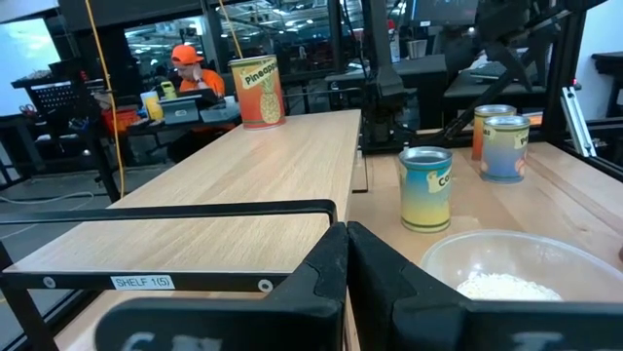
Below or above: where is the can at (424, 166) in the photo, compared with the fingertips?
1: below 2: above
2
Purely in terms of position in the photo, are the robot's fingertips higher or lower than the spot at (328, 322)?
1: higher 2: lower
1
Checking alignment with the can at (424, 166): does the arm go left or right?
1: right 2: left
1
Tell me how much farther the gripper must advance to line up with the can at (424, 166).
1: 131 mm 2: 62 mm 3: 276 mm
3
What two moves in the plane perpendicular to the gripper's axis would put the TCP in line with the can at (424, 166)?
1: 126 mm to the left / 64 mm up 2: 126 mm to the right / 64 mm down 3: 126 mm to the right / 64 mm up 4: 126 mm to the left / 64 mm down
2
